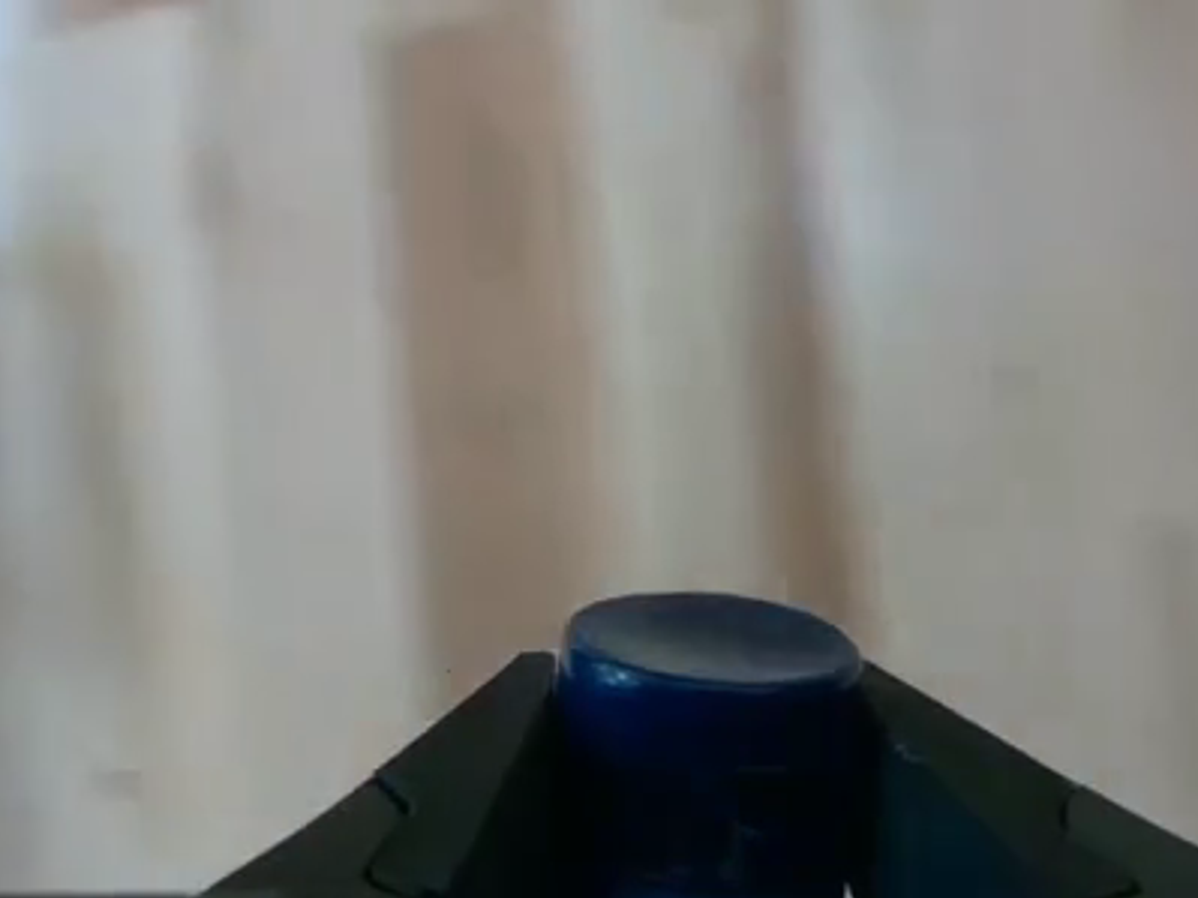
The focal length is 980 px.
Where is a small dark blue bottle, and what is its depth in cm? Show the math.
Position in the image: (704, 680)
Edges: (562, 832), (843, 855)
Apparent span = √((843 - 562)² + (855 - 832)²) = 282 px
Physical span ≈ 2.7 cm
Depth = focal length · physical span / apparent span = 980 · 2.7 / 282 = 9.4 cm
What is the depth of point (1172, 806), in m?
0.169
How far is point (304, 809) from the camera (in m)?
0.205
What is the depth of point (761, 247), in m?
0.185
